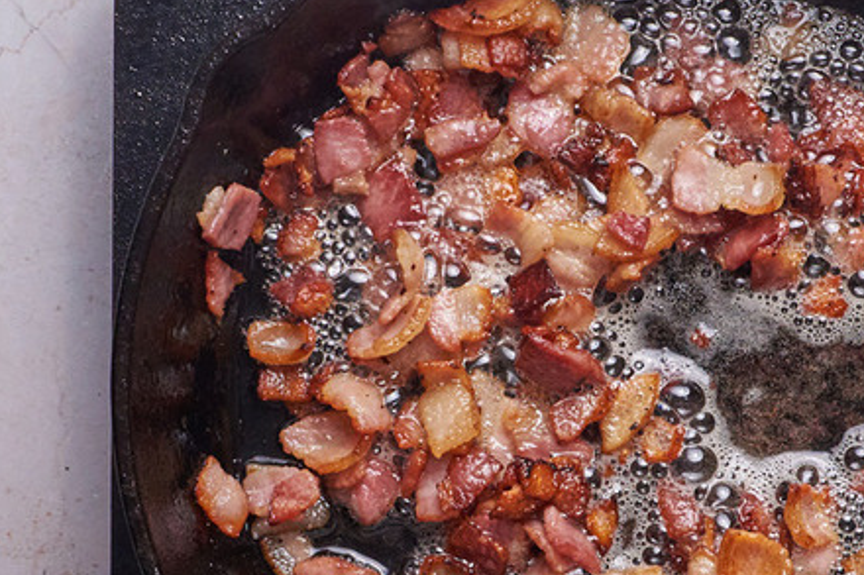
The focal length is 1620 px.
- what depth is the chopped bacon piece at (503, 12) at
Give it in meters. Format: JSON
- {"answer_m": 0.423}
